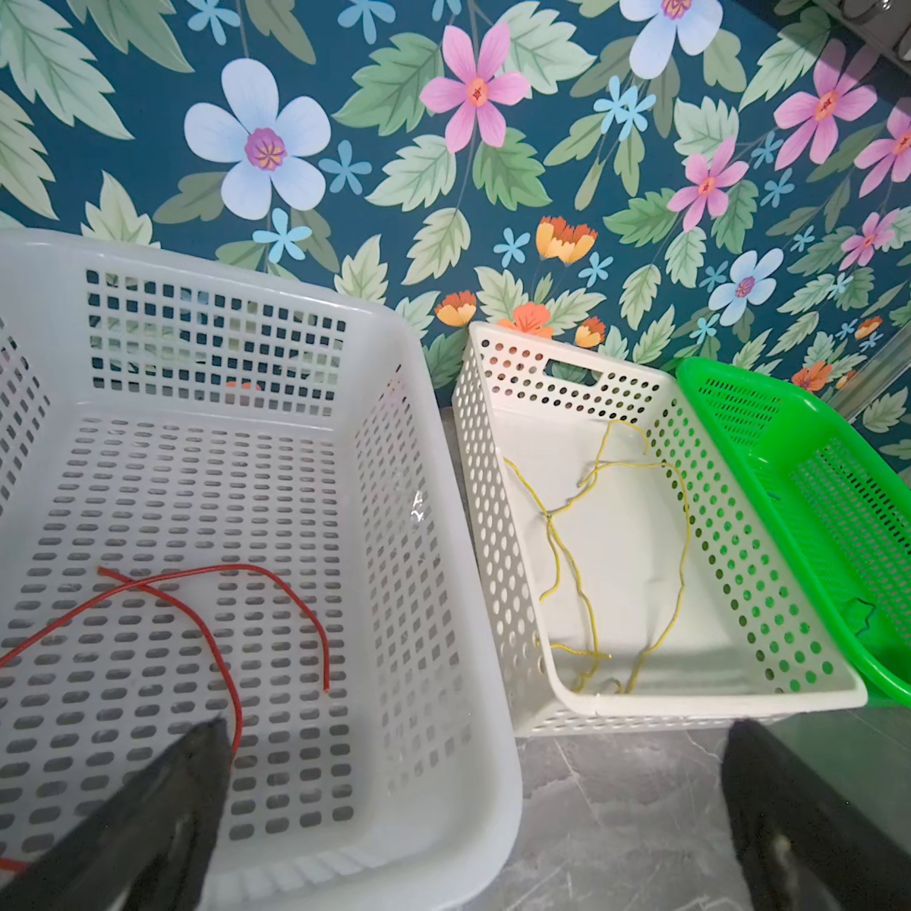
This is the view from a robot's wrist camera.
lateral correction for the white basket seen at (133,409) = left
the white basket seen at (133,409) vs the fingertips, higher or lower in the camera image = higher
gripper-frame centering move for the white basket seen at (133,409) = left by 26 centimeters; down by 5 centimeters
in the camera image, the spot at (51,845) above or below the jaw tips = below
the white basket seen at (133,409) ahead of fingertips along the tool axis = 29 centimeters
